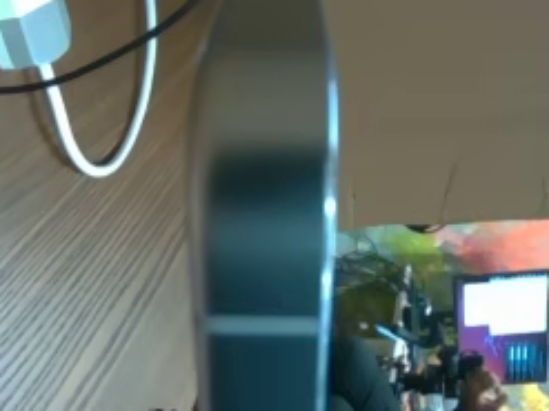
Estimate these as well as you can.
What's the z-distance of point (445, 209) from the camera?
Around 34.0 in.
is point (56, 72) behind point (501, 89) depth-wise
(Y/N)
N.
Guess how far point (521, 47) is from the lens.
About 30.0 in.
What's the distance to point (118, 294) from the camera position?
It's about 21.7 in away.
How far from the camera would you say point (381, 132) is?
32.8 in or so.
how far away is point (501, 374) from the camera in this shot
Maybe 96.0 in.
